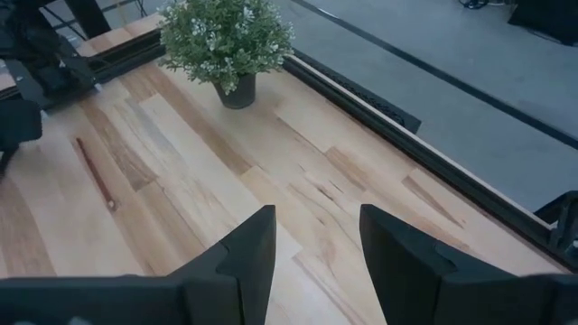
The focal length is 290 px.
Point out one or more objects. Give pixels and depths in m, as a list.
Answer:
- reddish pencil (93, 171): 0.468 m

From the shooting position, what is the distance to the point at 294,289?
359mm

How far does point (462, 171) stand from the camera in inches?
16.95

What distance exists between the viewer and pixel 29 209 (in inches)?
16.97

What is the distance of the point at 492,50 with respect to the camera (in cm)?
200.3

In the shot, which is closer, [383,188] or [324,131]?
[383,188]

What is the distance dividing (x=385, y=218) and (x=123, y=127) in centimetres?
54.9

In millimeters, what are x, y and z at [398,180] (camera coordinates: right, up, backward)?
(165, -25, -443)

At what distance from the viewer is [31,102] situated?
423mm

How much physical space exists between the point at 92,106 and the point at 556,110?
2203 millimetres

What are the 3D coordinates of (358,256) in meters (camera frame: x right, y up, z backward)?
(0.088, -0.121, -0.380)

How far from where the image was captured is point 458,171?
431 millimetres

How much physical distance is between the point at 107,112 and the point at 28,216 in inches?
8.47

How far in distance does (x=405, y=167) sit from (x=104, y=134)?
516 millimetres

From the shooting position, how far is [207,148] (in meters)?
0.491

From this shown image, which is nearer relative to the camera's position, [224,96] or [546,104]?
[224,96]

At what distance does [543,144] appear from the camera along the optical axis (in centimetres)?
151.6

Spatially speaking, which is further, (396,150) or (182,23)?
(396,150)
